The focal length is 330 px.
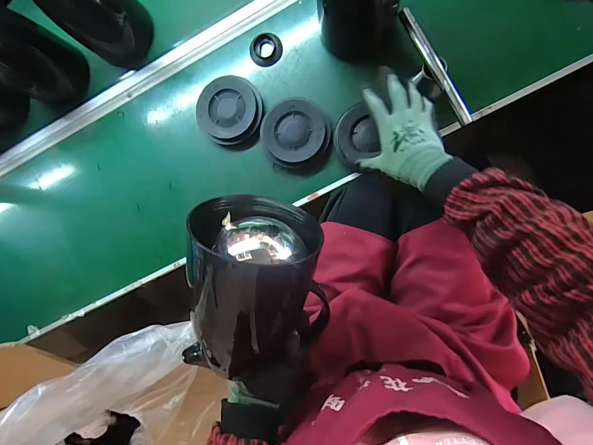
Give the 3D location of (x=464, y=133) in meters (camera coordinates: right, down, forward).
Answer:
(0.660, -0.351, 1.286)

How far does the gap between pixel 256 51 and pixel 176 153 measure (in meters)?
0.247

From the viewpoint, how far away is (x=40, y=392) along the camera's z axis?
49.3 cm

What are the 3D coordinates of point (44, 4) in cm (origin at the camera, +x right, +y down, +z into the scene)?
(-38.8, -33.6, 50.4)

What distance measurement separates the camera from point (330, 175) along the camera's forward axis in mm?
590

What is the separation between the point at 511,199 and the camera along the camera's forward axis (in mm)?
354

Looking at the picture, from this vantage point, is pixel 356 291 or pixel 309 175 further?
pixel 309 175

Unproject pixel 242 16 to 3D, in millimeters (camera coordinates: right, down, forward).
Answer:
(-104, -394, 624)

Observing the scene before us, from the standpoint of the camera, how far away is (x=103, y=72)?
26.97 inches

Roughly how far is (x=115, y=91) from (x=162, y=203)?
0.883 ft

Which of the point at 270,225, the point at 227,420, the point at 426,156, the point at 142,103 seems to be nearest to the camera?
the point at 270,225

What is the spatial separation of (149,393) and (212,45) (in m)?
0.661

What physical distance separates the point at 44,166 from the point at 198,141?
1.248 ft

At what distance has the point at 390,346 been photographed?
0.463 meters

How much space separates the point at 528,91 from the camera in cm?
51.2

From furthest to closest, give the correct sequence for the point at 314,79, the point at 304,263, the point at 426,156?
the point at 314,79
the point at 426,156
the point at 304,263

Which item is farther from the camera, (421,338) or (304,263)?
(421,338)

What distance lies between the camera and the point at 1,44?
555 mm

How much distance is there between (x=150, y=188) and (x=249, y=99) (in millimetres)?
265

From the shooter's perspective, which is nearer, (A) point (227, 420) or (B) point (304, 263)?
(B) point (304, 263)

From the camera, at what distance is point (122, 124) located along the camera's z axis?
2.162ft

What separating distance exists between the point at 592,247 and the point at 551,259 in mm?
34

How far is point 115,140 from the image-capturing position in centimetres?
66.4
